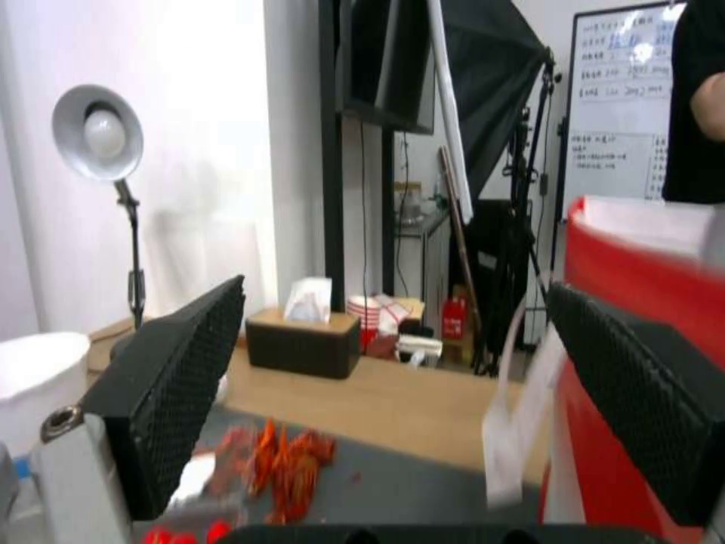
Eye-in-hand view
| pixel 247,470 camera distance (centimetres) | 48 |
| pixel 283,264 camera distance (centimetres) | 90 |
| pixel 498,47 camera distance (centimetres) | 116 |
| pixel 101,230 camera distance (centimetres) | 106 |
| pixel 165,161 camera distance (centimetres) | 93 |
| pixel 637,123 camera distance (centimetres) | 202 |
